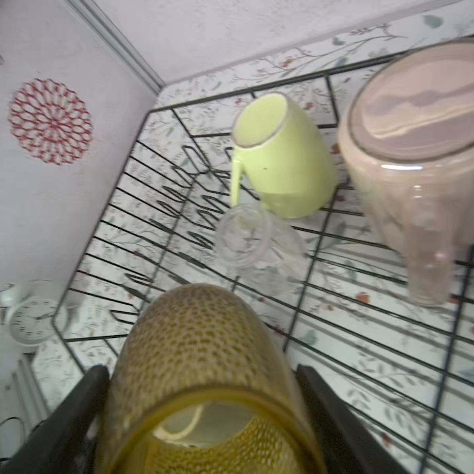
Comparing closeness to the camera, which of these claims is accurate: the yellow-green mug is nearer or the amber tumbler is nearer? the amber tumbler is nearer
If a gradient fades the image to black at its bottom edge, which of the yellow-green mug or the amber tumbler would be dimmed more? the amber tumbler
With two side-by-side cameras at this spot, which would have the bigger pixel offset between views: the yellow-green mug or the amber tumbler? the amber tumbler
